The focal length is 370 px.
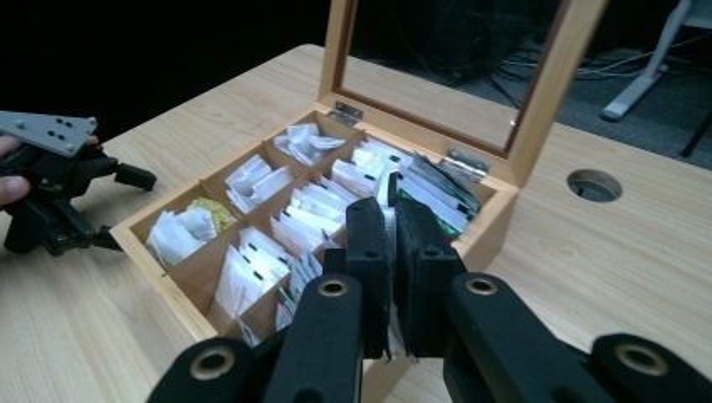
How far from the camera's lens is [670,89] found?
160.1 centimetres

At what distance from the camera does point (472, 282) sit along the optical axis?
0.07m

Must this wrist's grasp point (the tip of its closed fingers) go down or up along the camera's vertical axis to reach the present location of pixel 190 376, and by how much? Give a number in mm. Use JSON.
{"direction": "down", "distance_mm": 19}

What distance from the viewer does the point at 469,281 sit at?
72 millimetres

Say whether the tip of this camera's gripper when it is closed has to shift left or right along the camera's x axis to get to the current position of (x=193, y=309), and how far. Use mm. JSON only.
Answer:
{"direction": "left", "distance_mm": 111}

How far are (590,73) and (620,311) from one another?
74.79 inches

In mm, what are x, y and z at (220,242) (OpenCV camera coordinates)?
(-101, 31, 275)

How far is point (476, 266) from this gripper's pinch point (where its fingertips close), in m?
0.19

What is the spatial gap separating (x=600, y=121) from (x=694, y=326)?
151.3 centimetres

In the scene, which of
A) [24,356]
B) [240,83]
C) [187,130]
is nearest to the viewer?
[24,356]

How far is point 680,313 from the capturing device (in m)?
0.27

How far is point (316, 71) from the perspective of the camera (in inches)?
23.98

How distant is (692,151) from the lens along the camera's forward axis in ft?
4.33

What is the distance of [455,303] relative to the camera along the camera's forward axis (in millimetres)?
69

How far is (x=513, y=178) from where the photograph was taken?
10.92 inches

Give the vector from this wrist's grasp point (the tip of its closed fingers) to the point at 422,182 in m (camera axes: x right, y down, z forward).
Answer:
(0.040, -0.021, 0.157)

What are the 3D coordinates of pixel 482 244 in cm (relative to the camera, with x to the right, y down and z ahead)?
(9.2, 3.1, 26.3)

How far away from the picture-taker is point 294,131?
0.36 m

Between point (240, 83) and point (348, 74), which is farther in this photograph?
point (240, 83)

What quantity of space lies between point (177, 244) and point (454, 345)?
0.26 meters

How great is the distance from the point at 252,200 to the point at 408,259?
0.870 ft

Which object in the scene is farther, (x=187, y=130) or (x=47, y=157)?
(x=187, y=130)

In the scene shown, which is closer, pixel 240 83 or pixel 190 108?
pixel 190 108

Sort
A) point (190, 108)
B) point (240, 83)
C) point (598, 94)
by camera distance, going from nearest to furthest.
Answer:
point (190, 108) → point (240, 83) → point (598, 94)

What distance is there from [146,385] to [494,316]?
30.5 cm

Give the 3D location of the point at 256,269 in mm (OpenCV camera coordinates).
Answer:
(-71, 49, 262)

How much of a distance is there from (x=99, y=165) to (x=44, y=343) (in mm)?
175
